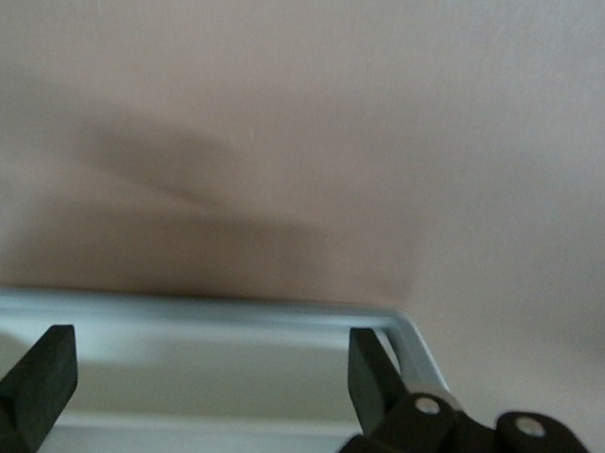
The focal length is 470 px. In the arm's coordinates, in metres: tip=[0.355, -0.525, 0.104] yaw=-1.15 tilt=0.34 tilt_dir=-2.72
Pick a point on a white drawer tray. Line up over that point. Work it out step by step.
White drawer tray: pixel (191, 307)
Where the gripper would land: (222, 206)
Gap right in the picture: about -0.022 m
Gap up in the picture: about -0.068 m
Picture right, in the arm's axes = (cos(yaw), sin(yaw)) = (cos(-1.15), sin(-1.15)) = (0.408, -0.913)
Picture up, in the arm's axes = (-sin(yaw), cos(yaw)) = (0.913, 0.408)
Move = gap right * picture right + gap up * picture up = -0.022 * (0.408, -0.913) + (-0.068) * (0.913, 0.408) = (-0.071, -0.008) m
Target = tip + move = (0.355, -0.525) + (-0.071, -0.008) = (0.284, -0.533) m
Distance to move = sqrt((-0.071)^2 + (-0.008)^2) = 0.071 m
Already lined up (within 0.02 m)? 0.071 >= 0.02, so no
